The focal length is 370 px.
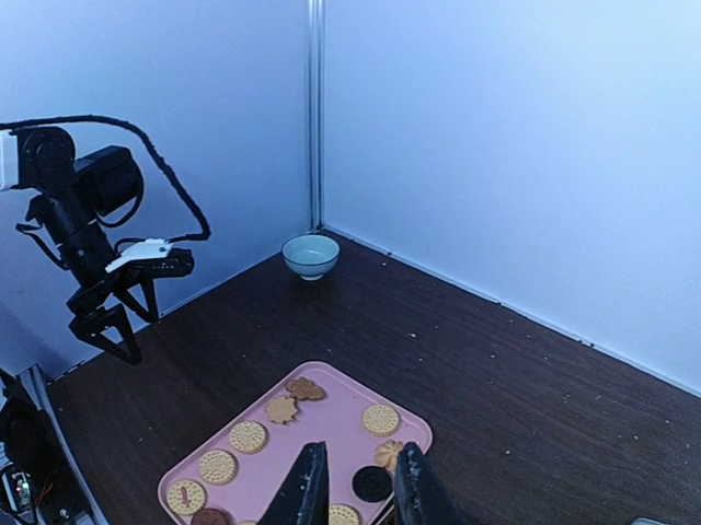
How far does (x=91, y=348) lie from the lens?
53.9 cm

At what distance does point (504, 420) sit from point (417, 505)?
481 millimetres

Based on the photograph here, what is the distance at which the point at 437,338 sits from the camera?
60.2 cm

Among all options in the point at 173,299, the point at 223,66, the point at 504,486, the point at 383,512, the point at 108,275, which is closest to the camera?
the point at 108,275

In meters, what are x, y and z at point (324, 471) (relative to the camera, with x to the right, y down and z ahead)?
(-0.008, 0.057, 0.088)

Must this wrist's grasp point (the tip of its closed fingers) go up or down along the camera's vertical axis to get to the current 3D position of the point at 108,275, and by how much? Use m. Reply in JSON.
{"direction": "up", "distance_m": 0.039}

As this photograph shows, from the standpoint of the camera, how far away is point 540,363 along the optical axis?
1.810ft

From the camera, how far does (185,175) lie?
61.6 cm

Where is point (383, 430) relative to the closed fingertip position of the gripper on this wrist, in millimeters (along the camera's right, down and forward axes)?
(34, 163, 349)

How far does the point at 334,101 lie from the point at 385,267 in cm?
38.1

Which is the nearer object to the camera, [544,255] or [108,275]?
[108,275]

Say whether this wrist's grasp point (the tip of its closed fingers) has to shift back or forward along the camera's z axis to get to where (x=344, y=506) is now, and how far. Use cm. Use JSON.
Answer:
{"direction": "forward", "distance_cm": 26.0}

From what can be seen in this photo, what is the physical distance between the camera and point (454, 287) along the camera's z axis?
725 mm

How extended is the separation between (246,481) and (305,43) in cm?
80.2

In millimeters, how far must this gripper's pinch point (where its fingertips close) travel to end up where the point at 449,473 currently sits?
389

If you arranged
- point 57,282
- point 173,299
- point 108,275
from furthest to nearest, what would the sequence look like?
point 173,299
point 57,282
point 108,275

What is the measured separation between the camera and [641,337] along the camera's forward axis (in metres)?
0.527

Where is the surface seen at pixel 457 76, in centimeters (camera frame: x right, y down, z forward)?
(17.7, -32.3, 58.0)

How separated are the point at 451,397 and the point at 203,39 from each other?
0.704m

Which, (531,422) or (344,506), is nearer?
(344,506)

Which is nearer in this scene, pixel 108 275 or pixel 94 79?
pixel 108 275

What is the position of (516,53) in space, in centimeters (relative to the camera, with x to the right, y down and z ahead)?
(25.9, -33.5, 49.7)

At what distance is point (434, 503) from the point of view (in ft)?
0.202

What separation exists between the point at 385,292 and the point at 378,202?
213mm

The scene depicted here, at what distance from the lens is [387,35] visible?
24.58 inches

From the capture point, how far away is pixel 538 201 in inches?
22.88

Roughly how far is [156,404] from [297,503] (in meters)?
0.507
